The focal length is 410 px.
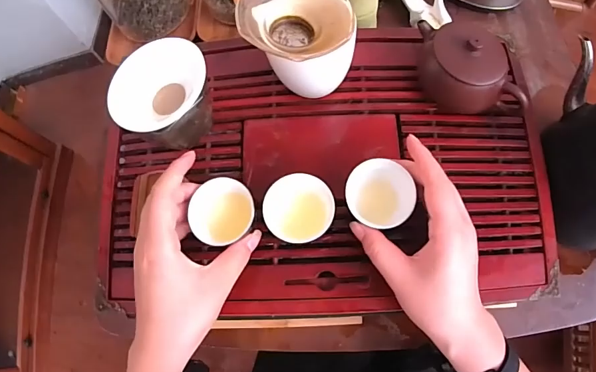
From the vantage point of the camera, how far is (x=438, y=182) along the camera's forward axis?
0.893 feet

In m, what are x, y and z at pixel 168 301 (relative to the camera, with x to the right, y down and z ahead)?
(-0.088, 0.077, 0.260)

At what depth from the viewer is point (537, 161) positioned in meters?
0.336

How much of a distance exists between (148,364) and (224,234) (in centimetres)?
11.4

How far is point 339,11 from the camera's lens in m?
0.302

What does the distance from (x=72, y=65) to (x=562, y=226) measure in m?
1.431

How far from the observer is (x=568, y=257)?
35.5cm

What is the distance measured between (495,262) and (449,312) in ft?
0.279

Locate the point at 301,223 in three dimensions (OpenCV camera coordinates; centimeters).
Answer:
(0.3, 3.0, 32.8)

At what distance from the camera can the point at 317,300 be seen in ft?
1.061

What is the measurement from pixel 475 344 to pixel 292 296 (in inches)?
5.98

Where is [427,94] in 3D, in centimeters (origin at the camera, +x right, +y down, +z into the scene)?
(11.7, -8.5, 35.4)

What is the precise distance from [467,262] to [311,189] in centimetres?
13.5

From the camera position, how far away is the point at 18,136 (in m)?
0.945

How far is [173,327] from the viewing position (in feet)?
0.858

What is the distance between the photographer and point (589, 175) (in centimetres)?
33.6

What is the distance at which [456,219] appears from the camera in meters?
0.265
